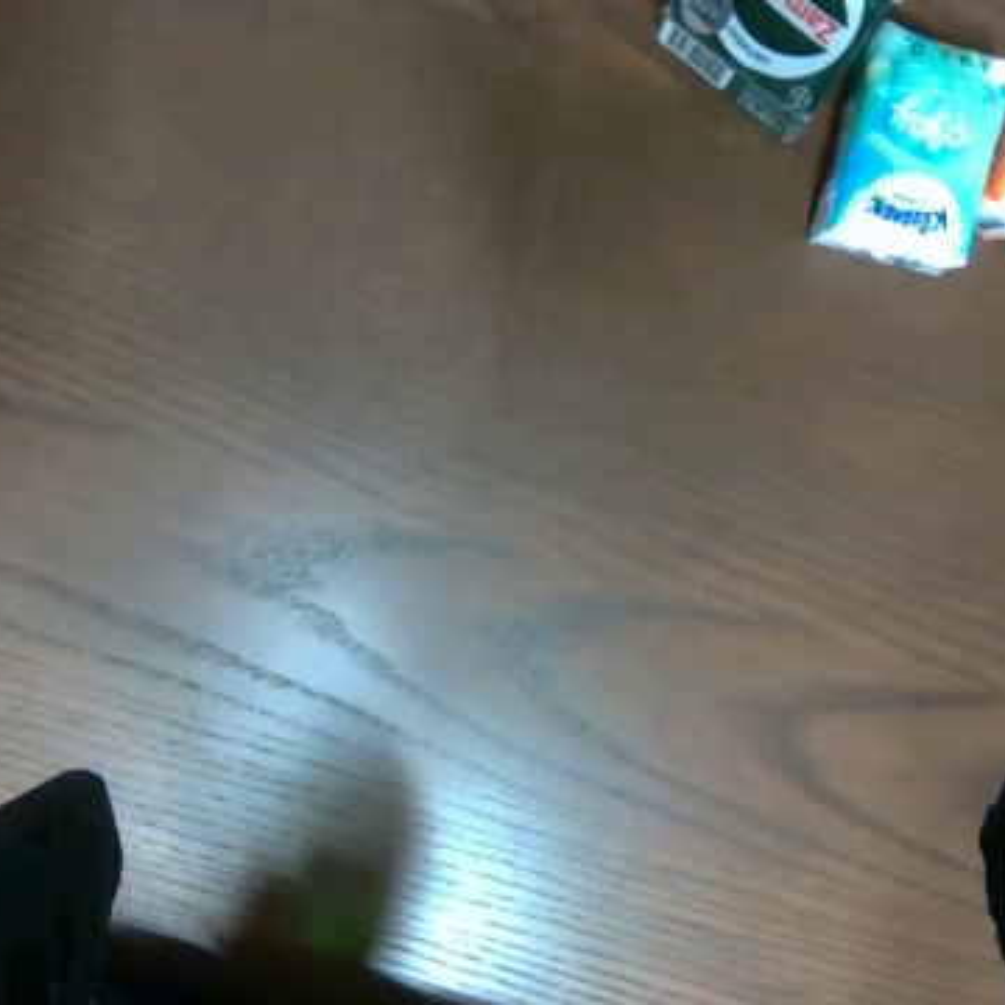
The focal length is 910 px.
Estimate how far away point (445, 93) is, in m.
0.33
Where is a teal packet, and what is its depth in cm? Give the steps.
Location: (922, 124)
Edge pixels: (841, 129), (989, 169)
Size in the image = √((989 - 841)² + (169 - 129)²) = 153 px
Real size ≈ 5.3 cm
Depth = focal length × real size / size in the image = 910 × 5.3 / 153 = 31.5 cm
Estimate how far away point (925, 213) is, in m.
0.32
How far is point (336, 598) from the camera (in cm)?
34.5
